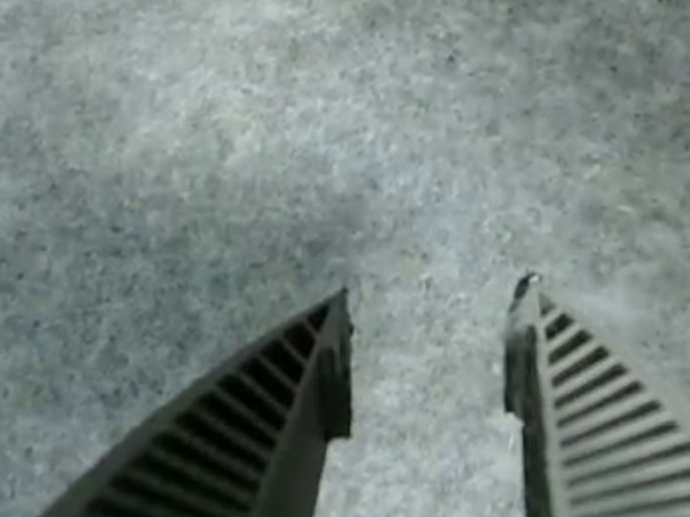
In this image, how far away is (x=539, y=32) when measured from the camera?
0.191 meters

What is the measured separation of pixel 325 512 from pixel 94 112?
10.7 cm

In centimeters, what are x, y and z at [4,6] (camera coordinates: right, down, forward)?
(-8.6, -6.3, 22.8)

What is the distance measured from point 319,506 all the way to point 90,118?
104 mm

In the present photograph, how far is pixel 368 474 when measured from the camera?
7.34 inches

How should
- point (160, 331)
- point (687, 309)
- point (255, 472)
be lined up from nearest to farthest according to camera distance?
point (255, 472)
point (687, 309)
point (160, 331)

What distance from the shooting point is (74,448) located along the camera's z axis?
8.06 inches

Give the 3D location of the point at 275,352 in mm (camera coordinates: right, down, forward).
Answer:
(-9, 13, 123)

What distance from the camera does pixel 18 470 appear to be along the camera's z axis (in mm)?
207

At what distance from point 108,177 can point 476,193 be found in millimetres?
86

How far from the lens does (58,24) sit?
223 millimetres

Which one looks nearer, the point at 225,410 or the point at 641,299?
the point at 225,410

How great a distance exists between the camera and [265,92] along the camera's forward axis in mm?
206

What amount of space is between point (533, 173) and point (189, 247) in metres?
0.078

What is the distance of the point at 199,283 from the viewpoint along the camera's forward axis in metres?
0.203

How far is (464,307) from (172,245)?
0.068 metres

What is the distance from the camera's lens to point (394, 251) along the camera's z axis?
0.192 m

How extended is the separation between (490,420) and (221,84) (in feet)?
0.318

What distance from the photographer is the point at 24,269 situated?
215mm

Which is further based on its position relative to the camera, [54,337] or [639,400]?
[54,337]

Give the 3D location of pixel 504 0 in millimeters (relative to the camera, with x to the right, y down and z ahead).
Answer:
(35, -57, 195)

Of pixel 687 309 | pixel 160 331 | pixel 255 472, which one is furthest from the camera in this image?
pixel 160 331

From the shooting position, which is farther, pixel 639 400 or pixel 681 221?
pixel 681 221
